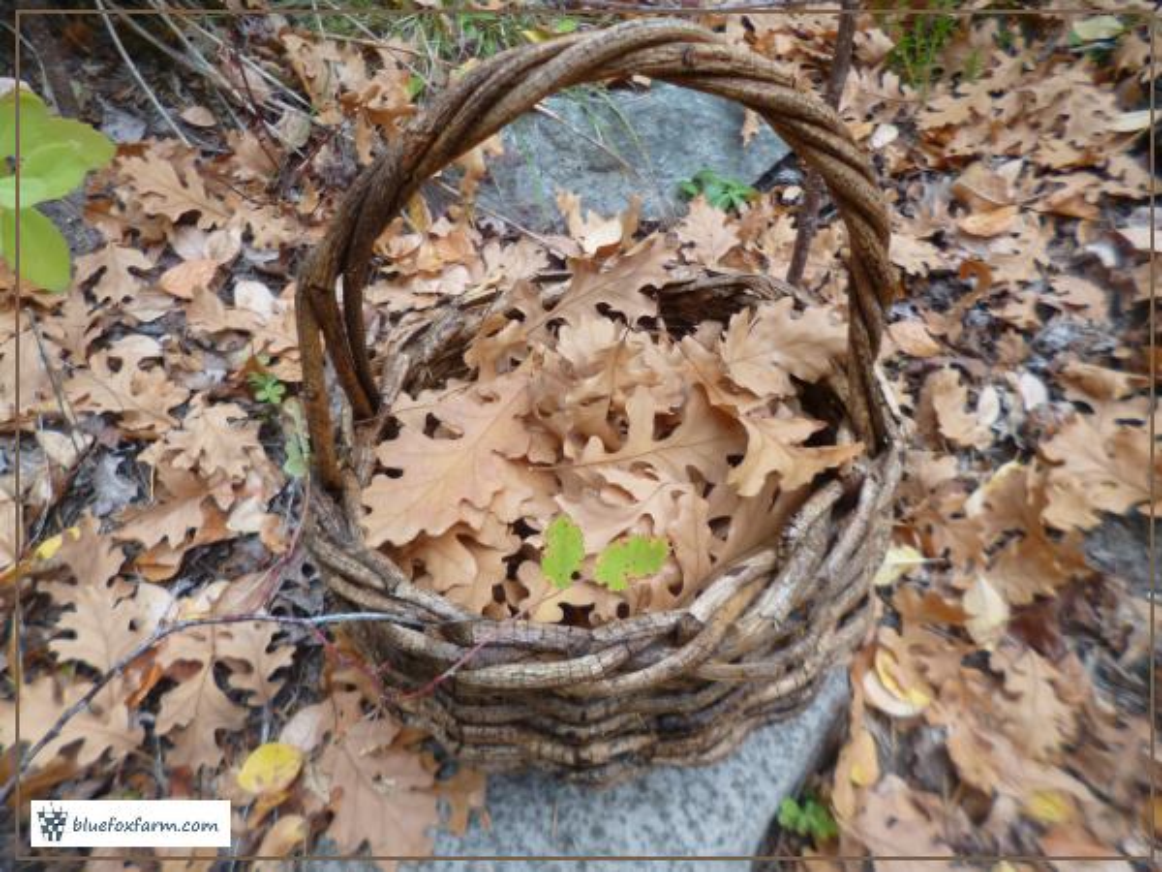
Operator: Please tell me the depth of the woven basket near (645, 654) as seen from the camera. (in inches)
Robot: Approximately 15.6 in.
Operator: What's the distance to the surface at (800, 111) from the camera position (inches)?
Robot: The depth is 15.4 in.
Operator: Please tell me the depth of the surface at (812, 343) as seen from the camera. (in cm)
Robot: Its depth is about 52.9 cm.
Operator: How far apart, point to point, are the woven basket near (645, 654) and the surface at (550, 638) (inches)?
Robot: approx 1.8 in
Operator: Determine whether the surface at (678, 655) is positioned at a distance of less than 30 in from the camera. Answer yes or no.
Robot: Yes
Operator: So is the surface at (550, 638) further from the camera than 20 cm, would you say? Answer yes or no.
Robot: Yes
